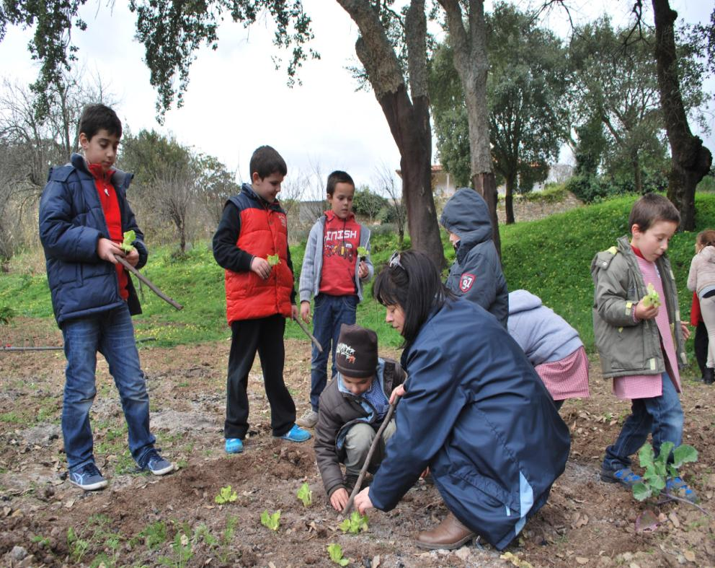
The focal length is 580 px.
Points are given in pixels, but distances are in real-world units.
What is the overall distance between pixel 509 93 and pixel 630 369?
2170 centimetres

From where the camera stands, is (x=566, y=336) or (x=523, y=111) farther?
(x=523, y=111)

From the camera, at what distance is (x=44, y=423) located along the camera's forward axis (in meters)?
4.56

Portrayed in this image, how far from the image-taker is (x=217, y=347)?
891 cm

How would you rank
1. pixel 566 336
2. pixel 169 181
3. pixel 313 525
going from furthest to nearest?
pixel 169 181, pixel 566 336, pixel 313 525

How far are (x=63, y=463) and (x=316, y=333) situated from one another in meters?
1.91

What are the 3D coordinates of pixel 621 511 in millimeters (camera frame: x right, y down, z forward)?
(1349, 1159, 2955)

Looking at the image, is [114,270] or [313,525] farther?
[114,270]

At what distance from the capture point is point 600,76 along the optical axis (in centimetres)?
2464

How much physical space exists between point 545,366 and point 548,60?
22660 mm

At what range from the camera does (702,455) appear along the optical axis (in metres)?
3.73

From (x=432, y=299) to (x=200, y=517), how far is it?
161cm

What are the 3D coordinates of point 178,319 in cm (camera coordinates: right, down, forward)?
(-377, 74, 1219)

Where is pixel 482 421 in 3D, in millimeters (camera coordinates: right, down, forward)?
(495, 545, 2291)

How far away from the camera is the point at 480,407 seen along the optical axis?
2299 mm

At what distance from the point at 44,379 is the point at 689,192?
1127 centimetres

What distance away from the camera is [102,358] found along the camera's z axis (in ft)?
24.8

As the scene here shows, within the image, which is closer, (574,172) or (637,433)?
(637,433)

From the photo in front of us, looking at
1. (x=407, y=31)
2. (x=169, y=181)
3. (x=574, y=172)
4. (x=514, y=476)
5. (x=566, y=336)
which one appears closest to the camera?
(x=514, y=476)

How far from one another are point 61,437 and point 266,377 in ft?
5.26

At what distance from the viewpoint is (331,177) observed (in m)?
4.48

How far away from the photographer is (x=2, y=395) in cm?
538

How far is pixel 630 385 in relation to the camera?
3096 millimetres
